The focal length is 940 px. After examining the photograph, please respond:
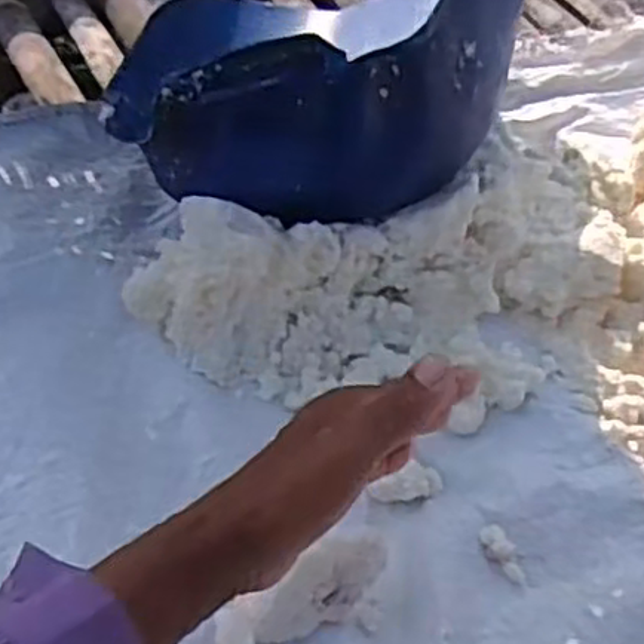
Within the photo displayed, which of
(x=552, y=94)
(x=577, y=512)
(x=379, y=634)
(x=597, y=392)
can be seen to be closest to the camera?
(x=379, y=634)

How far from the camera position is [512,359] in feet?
2.124

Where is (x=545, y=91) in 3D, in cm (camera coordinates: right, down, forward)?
(20.1, -20.8, 85.3)

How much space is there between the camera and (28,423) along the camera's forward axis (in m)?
0.578

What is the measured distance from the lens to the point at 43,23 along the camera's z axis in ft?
2.943

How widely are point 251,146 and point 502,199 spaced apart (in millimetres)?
177

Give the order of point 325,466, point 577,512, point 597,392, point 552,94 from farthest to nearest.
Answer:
point 552,94 > point 597,392 > point 577,512 > point 325,466

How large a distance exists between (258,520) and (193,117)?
374 millimetres

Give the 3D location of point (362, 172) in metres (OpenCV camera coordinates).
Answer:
(0.026, -0.097, 0.608)

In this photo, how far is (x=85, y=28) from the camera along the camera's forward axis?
88.2 centimetres

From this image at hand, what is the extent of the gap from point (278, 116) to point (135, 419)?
22.0 centimetres

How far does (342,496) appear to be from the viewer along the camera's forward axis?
1.253 ft

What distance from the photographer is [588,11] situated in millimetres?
983

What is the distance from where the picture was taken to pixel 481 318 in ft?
2.243

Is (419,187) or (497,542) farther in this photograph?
(419,187)

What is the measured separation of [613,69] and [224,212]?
18.55 inches

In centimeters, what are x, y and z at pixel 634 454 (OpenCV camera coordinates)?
(20.6, 8.8, 62.5)

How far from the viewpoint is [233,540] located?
373mm

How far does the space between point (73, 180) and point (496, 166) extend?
1.062 feet

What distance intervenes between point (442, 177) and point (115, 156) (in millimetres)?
282

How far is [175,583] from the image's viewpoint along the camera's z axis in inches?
14.39

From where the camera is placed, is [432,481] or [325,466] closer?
[325,466]

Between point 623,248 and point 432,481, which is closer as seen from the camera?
point 432,481
